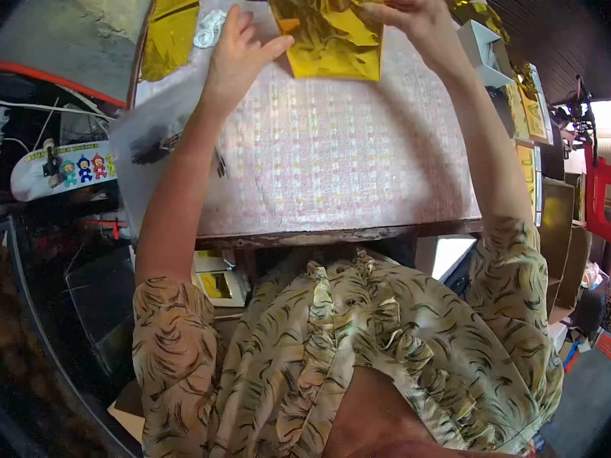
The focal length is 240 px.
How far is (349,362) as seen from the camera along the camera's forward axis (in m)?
0.193

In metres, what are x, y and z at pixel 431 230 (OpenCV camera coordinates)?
(0.218, 0.003, 0.366)

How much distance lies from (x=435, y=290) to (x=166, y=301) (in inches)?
11.89

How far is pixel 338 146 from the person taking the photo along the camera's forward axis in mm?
346

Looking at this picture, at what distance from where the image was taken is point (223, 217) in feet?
1.151

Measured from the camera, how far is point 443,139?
341 millimetres

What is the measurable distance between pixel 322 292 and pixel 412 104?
336mm

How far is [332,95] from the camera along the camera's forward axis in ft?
1.084

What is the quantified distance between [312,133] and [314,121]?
2.1 centimetres

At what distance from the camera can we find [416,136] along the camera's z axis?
343 millimetres

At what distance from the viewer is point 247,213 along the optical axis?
0.352 meters

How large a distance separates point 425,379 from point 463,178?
0.344 m

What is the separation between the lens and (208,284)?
89.9cm

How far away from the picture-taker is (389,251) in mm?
464

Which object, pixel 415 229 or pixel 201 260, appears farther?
pixel 201 260

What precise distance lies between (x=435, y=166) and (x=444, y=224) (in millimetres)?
102

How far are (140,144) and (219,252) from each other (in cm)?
59.7

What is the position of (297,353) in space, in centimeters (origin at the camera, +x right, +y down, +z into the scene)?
(-0.7, 11.4, 19.6)

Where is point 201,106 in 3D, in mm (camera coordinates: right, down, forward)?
(-120, -143, 228)

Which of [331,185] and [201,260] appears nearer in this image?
[331,185]
